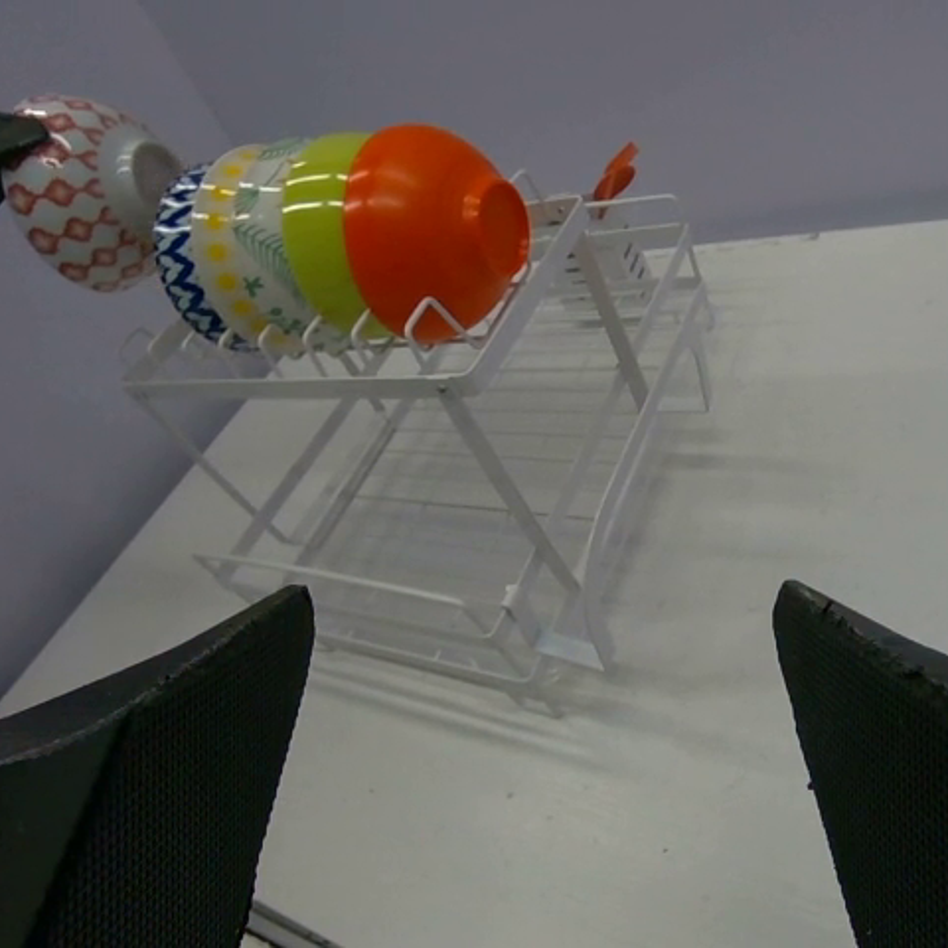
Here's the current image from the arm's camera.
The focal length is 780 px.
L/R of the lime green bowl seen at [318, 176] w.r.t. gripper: left
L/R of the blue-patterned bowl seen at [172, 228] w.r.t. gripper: left
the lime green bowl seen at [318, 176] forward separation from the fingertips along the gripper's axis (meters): 0.28
